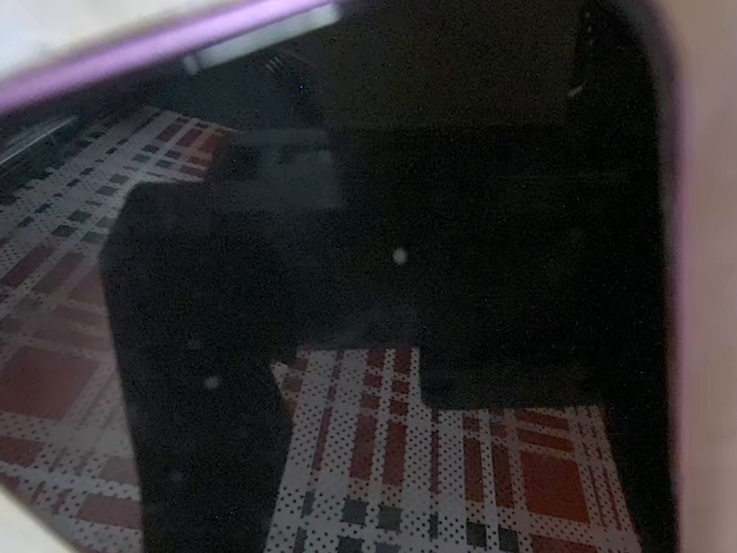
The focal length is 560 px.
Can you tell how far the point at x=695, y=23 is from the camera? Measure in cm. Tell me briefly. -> The point at x=695, y=23 is at a depth of 4.5 cm.
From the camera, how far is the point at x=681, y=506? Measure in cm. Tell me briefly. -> The z-distance from the camera to the point at x=681, y=506 is 7.6 cm.
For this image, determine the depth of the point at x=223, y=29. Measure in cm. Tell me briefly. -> The point at x=223, y=29 appears at a camera distance of 5.1 cm.
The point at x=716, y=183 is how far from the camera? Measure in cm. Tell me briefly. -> The z-distance from the camera to the point at x=716, y=183 is 5.2 cm.
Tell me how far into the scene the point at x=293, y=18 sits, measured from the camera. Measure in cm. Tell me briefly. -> From the lens, the point at x=293, y=18 is about 5.0 cm away.
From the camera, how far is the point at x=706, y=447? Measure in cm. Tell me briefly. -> Relative to the camera, the point at x=706, y=447 sits at a depth of 6.9 cm.
